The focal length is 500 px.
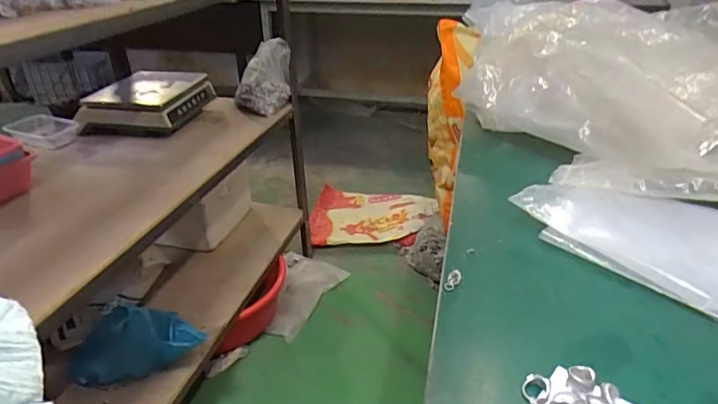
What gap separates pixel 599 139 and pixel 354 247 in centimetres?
115.2

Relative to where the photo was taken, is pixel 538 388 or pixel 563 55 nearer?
pixel 538 388

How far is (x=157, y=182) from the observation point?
114.0 cm

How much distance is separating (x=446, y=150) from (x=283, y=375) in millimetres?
826

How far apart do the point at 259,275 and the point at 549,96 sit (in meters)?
0.893

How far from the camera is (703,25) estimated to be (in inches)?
35.50

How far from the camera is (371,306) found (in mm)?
1576

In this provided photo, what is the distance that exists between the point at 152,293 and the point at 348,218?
90.1 cm

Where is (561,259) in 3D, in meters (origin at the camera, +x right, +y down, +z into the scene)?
(0.237, 0.067, 0.586)

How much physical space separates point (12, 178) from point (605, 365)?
1145 millimetres

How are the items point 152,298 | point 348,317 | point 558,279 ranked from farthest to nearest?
1. point 348,317
2. point 152,298
3. point 558,279

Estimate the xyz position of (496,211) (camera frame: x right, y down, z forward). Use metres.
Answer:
(0.187, 0.013, 0.683)

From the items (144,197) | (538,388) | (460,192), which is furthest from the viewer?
(144,197)

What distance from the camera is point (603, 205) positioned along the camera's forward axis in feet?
2.111

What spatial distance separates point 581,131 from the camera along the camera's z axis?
766 mm

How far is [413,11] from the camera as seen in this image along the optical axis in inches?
98.78

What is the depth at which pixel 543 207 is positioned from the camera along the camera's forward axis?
641 mm

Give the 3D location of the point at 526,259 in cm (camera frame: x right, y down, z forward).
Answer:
(19.6, 6.7, 58.6)

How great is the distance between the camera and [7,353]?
210 mm

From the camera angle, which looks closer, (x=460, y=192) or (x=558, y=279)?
(x=558, y=279)

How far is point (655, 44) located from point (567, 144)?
0.255 m

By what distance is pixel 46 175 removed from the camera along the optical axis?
45.45 inches

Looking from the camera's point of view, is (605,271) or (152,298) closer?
(605,271)
